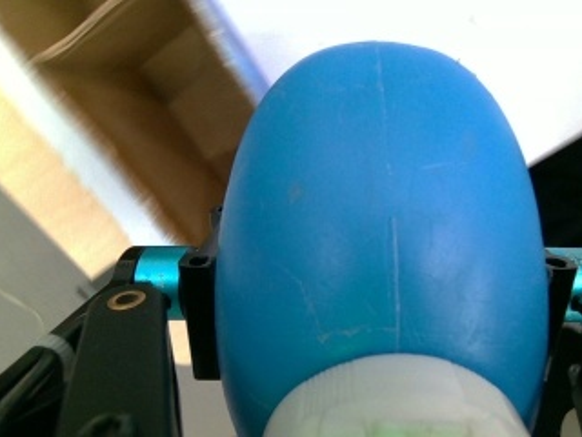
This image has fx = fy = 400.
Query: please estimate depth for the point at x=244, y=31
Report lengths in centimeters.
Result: Maybe 37.5 cm.
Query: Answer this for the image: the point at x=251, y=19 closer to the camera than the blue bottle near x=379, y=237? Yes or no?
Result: No
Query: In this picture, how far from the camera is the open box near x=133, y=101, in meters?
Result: Somewhere near 0.342 m.
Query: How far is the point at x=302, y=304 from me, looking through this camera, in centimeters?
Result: That's 6.6 cm.
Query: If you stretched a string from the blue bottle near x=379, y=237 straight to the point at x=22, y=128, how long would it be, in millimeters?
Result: Straight line: 460 mm.
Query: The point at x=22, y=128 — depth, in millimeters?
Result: 417 mm or so.
